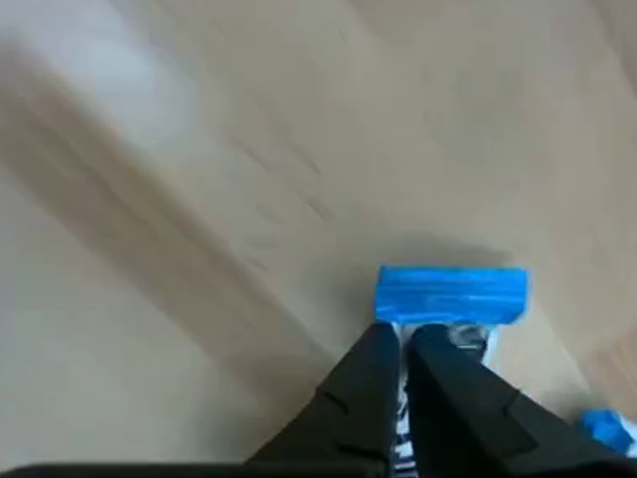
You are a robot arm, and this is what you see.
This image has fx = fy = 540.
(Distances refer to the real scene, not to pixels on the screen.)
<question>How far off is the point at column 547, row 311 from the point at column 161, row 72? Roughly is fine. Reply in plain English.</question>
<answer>The vector from the point at column 161, row 72 to the point at column 547, row 311 has a length of 0.10 m.</answer>
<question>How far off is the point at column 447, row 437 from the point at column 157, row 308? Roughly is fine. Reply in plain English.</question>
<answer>The vector from the point at column 157, row 308 to the point at column 447, row 437 has a length of 0.06 m.</answer>
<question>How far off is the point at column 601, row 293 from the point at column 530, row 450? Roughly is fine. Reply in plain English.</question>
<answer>The vector from the point at column 530, row 450 to the point at column 601, row 293 has a length of 0.08 m.</answer>
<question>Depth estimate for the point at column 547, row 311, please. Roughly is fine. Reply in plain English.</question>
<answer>The point at column 547, row 311 has a depth from the camera of 0.12 m.</answer>
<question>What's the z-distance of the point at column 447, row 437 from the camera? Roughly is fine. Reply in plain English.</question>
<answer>From where the picture was taken, the point at column 447, row 437 is about 0.08 m away.</answer>
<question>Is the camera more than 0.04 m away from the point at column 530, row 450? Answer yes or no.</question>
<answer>Yes</answer>
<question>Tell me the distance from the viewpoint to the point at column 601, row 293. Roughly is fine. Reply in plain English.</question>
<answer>The camera is separated from the point at column 601, row 293 by 0.12 m.</answer>
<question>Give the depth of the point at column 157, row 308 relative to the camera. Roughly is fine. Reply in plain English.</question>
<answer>In camera coordinates, the point at column 157, row 308 has a depth of 0.11 m.</answer>
